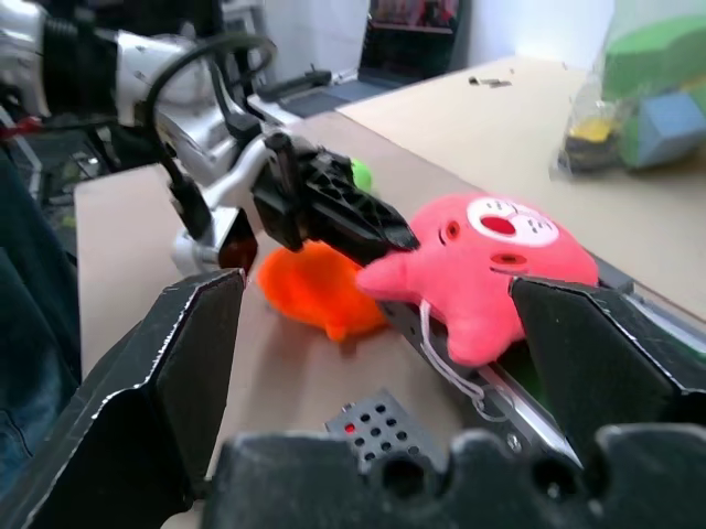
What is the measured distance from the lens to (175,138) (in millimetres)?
284

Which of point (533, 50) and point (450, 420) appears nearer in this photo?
point (450, 420)

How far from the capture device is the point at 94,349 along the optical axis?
0.35 m

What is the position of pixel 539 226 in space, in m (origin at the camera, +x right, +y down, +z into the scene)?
(0.099, -0.019, 0.222)

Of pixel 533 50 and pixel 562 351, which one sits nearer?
pixel 562 351

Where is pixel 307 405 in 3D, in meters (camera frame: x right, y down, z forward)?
(-0.026, 0.091, 0.281)

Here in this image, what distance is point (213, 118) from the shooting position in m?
0.28

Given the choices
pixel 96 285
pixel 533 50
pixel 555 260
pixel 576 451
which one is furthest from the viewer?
pixel 533 50

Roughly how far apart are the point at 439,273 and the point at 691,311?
21.9 centimetres

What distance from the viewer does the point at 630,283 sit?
0.829ft

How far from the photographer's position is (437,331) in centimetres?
22.3

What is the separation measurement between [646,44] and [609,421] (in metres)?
0.46

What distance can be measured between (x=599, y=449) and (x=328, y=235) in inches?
8.89

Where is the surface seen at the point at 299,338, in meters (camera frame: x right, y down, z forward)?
(-0.036, 0.057, 0.330)

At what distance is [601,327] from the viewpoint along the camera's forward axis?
0.07 meters

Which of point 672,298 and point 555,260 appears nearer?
point 555,260

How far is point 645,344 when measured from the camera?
0.06m

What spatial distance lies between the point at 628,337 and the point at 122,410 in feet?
0.24

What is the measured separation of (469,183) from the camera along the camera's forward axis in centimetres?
48.4

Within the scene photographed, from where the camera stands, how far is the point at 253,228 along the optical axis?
0.910 ft

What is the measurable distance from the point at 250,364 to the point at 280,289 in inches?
2.29

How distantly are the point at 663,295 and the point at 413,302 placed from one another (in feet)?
0.72

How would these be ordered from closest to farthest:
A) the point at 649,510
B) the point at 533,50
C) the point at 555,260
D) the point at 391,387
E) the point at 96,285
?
the point at 649,510 < the point at 555,260 < the point at 391,387 < the point at 96,285 < the point at 533,50
